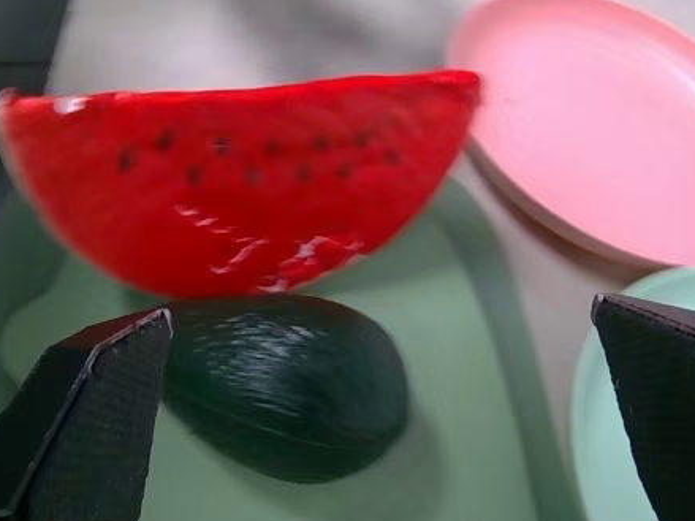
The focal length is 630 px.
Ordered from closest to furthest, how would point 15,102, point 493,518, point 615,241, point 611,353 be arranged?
point 611,353
point 15,102
point 493,518
point 615,241

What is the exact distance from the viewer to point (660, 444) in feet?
0.273

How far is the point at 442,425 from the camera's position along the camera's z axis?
0.219m

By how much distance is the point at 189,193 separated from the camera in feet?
0.591

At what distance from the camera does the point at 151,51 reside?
0.305m

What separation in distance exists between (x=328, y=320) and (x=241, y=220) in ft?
0.136

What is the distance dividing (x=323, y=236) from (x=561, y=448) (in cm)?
11.5

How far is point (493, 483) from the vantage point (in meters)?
0.210

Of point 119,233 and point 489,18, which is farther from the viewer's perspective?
point 489,18

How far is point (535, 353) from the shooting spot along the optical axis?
24.7cm

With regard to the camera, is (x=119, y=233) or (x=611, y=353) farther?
(x=119, y=233)

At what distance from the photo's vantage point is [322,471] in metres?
0.175

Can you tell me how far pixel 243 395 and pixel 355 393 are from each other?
3.1 centimetres

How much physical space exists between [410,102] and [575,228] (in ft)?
0.378

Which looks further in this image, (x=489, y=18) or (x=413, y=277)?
(x=489, y=18)

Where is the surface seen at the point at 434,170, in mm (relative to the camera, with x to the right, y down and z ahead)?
(29, -30, 214)

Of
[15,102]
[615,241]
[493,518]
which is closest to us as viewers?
[15,102]

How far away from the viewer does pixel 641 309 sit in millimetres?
91

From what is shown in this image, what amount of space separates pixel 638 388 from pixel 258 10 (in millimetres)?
304

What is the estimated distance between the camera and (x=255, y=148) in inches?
7.14

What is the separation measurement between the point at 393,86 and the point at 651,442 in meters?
0.134

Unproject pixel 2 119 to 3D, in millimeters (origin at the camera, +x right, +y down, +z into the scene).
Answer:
(-85, -35, 152)

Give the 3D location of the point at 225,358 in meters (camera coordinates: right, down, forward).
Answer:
(-0.034, 0.027, 0.171)
